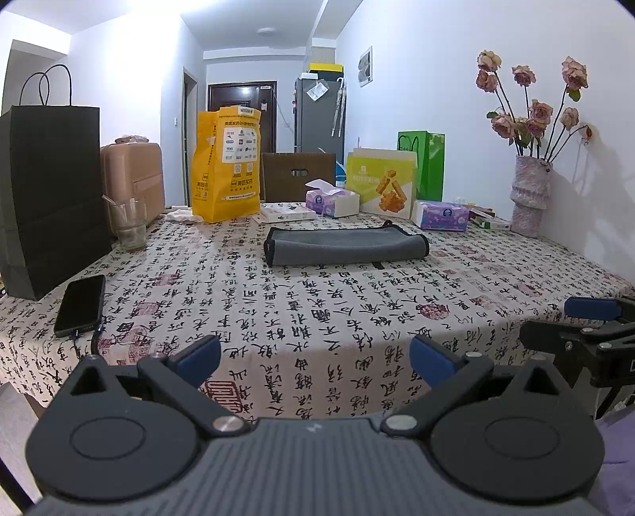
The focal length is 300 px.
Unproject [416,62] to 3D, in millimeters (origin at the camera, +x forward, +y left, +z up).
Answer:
(1427, -616, 1231)

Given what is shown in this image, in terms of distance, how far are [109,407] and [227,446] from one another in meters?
0.03

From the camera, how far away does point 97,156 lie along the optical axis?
0.47 meters

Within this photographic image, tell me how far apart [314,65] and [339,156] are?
1.23 metres

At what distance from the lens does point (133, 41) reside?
1989 mm

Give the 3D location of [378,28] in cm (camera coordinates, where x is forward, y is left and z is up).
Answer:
(186.4, -52.1, 197.7)

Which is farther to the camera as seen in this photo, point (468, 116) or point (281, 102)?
point (281, 102)

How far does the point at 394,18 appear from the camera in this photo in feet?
5.05

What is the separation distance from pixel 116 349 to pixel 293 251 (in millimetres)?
306

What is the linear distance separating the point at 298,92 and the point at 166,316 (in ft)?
11.14

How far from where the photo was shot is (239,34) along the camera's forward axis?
318.5cm

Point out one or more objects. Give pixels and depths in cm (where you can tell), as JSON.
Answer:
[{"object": "black paper bag", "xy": [48, 191]}, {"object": "yellow bag", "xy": [226, 163], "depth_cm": 70.9}]

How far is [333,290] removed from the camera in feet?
1.35

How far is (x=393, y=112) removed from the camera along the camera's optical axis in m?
1.89

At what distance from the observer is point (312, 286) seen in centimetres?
42.3

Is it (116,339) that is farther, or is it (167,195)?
(167,195)

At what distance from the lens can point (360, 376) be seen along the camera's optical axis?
12.05 inches

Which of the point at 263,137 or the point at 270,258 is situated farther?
the point at 263,137
